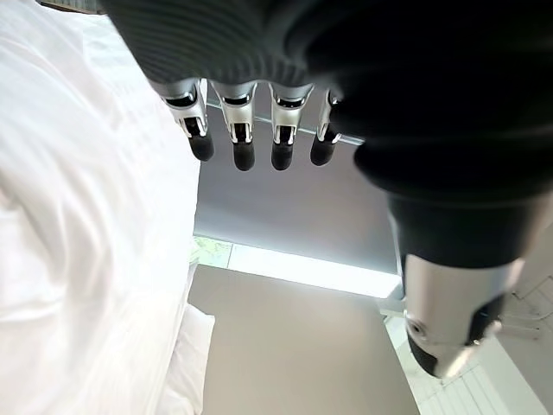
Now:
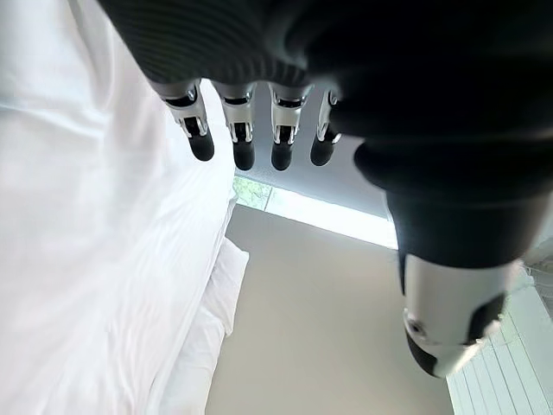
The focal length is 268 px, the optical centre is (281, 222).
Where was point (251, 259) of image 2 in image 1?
[217, 323]
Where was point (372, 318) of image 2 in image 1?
[344, 366]
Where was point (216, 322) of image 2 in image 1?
[183, 403]
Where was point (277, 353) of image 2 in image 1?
out of view
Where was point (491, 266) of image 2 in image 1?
on the gripper
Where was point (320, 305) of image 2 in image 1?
[291, 362]
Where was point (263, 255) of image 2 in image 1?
[230, 316]
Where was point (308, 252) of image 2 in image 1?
[275, 306]
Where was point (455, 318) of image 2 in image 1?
on the gripper
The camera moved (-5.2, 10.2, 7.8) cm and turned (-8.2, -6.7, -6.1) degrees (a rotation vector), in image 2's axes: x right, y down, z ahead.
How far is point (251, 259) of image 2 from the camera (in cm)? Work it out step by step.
Match in image 1: (217, 323)
Lens distortion: small
With the camera's turn undone = (217, 323) rotated by (8.2, 6.7, 6.1) degrees = (244, 274)
Disparity in y = 274 - 259 = 15 px
Pixels from centre = 274 - 222 = 52 px
Depth = (focal length × move down - pixels from centre × move ahead) / disparity = (268 × 10.2 - 52 × 7.8) / 15 = (2733.6 - 405.6) / 15 = 2328 / 15 = 155.2 cm
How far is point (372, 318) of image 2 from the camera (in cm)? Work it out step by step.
Match in image 1: (344, 366)
Lens distortion: small
With the camera's turn undone = (344, 366) rotated by (8.2, 6.7, 6.1) degrees = (359, 330)
Disparity in x = 359 - 372 = -13 px
Pixels from centre = 359 - 281 = 78 px
Depth = (focal length × move right - pixels from centre × move ahead) / disparity = (268 × (-5.2) - 78 × 7.8) / (-13) = (-1393.6 - 608.4) / (-13) = -2002 / (-13) = 154.0 cm
